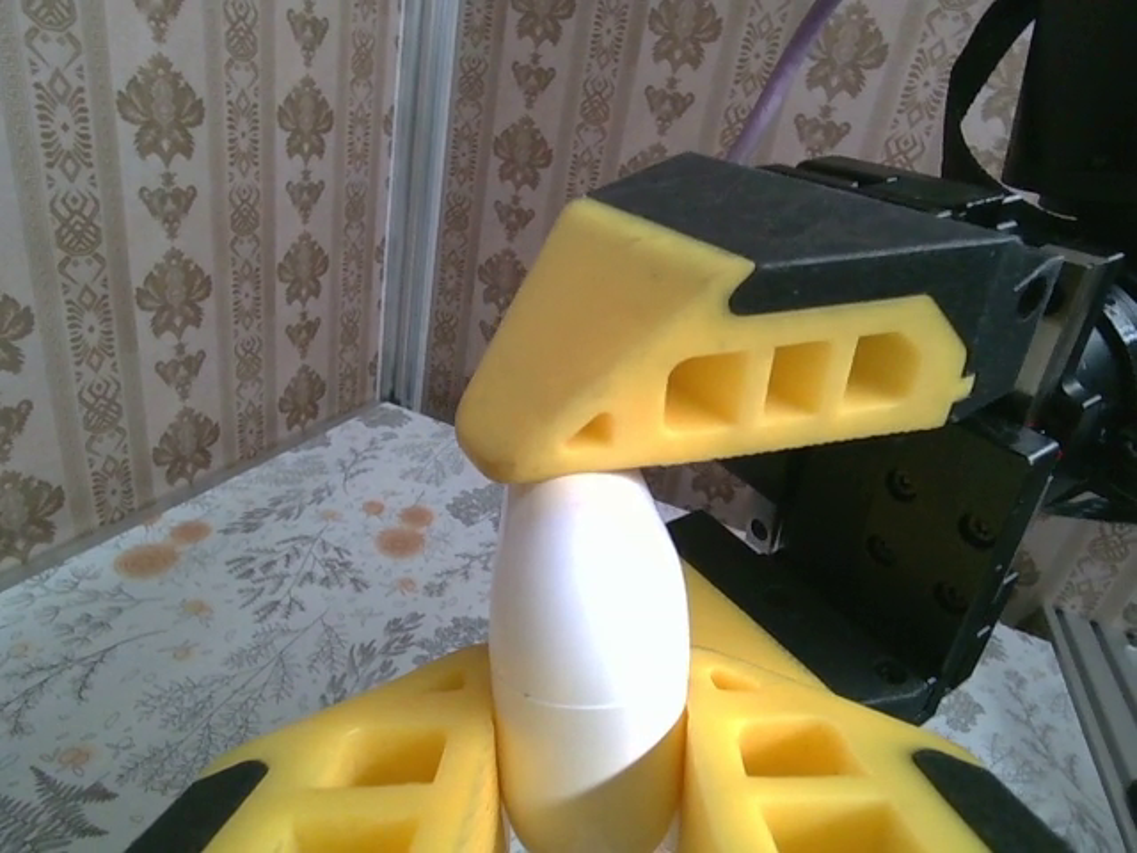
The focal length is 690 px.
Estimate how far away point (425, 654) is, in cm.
46.6
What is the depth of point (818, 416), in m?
0.087
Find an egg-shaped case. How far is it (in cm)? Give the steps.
Position in the image: (587, 658)
Opposite edges: (491, 663), (688, 663)
Apparent size = 688 − 491 = 197 px
Physical size ≈ 2.1 cm
Depth = focal length × physical size / apparent size = 690 × 2.1 / 197 = 7.4 cm
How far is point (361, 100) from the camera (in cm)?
66.7
